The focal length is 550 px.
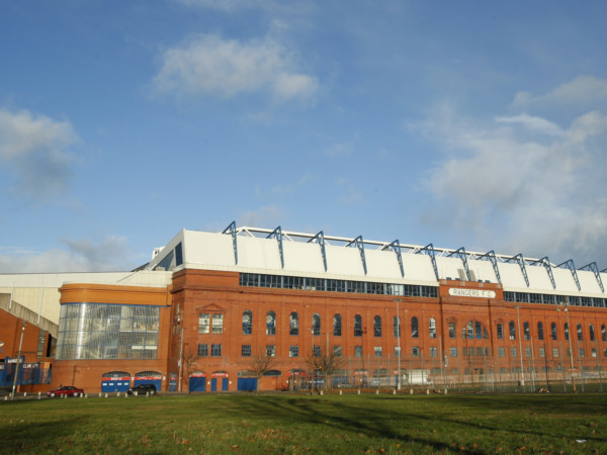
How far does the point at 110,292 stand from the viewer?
3048 inches

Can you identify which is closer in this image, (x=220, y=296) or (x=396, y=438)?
(x=396, y=438)

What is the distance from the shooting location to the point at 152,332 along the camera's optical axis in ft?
259

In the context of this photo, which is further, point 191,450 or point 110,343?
point 110,343

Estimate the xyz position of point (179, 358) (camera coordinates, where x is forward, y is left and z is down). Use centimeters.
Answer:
(7432, 1650, 1753)

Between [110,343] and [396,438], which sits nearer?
[396,438]

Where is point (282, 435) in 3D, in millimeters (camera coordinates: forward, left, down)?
(20329, 757, 7677)

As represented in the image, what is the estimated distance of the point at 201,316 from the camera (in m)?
77.1

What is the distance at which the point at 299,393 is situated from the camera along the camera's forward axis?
2442 inches

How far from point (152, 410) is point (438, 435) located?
2165 centimetres

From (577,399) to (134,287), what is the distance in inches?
2368

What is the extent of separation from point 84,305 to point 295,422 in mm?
58824

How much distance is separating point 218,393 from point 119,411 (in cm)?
3246

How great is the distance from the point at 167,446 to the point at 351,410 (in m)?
15.8

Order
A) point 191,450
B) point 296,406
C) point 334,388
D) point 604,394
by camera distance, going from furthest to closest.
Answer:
point 334,388 → point 604,394 → point 296,406 → point 191,450

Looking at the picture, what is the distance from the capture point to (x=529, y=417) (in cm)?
2502

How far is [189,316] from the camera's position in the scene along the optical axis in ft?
250

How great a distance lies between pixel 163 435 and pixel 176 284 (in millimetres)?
61081

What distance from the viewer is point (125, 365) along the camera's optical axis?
75.4m

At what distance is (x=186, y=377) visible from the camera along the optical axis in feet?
241

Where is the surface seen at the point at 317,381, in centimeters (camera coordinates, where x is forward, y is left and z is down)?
(7799, -196, 2193)

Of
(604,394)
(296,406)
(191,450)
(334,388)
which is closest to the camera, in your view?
(191,450)

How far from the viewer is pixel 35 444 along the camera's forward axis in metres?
19.4
